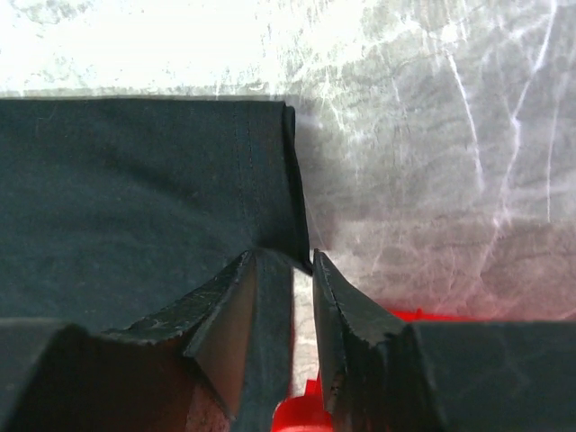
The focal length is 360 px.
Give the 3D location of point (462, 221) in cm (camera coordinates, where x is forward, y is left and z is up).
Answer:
(15.5, -7.4, -0.3)

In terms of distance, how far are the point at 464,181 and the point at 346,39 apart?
0.244 ft

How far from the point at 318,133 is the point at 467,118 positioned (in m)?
0.06

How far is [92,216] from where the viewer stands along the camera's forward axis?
0.601 feet

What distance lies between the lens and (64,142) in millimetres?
166

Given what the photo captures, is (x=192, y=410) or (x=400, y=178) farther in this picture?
(x=400, y=178)

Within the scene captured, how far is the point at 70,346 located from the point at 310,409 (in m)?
0.10

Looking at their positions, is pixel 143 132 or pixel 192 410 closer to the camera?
pixel 192 410

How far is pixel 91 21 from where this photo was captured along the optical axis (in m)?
0.14

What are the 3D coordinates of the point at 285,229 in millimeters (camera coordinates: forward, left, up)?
(168, 4, -7)

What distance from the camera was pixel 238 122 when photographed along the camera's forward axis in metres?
0.15

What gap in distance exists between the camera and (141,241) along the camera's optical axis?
18.9cm

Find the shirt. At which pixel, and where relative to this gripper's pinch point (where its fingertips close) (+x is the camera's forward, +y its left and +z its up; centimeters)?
(135, 180), offset (1.9, 7.1, 3.5)

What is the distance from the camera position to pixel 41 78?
15.5 cm

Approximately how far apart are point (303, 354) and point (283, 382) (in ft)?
0.10

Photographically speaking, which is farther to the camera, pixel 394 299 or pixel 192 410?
pixel 394 299

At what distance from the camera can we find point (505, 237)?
0.15 m

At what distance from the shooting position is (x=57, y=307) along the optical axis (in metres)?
0.23
